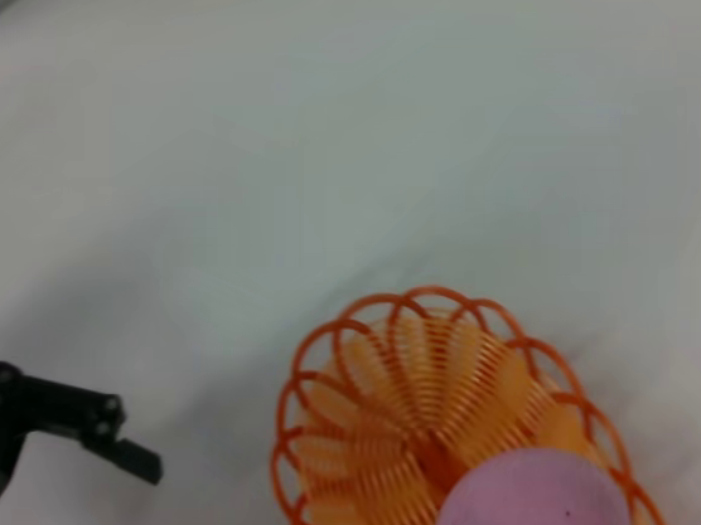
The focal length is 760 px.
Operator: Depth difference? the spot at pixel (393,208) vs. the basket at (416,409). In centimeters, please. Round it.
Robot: 7
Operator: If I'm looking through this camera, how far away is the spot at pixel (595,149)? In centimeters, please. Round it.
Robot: 38
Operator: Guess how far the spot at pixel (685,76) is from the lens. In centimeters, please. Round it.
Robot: 38
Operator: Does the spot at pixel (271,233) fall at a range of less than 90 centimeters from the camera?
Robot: Yes
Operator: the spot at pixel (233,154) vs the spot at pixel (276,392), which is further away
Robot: spot at pixel (233,154)
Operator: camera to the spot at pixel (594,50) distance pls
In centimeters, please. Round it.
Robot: 41
